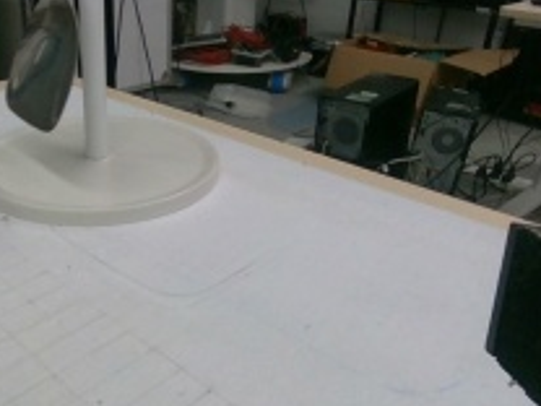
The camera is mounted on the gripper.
**Question:** Camera distance of pixel column 305, row 29?
**Answer:** Approx. 348.7 cm.

**Question:** Pixel column 79, row 162 is how far from the camera?
**Answer:** Approx. 45.2 cm.

**Question:** Work out how far pixel column 79, row 162 is from pixel column 404, row 212.
**Answer:** Approx. 25.8 cm.

**Question:** distance camera pixel column 284, row 3
**Answer:** Approx. 361.8 cm.

**Question:** How far is pixel column 531, row 365 from where the picture was taken?
**Answer:** Approx. 8.3 cm.

**Question:** How far back from the lens is pixel column 139, row 19?
**Answer:** Approx. 256.6 cm.

**Question:** Where along the depth axis is pixel column 404, row 212, counting from the camera?
**Answer:** Approx. 44.6 cm.

**Question:** Find the depth of pixel column 198, row 404.
**Answer:** Approx. 25.2 cm.

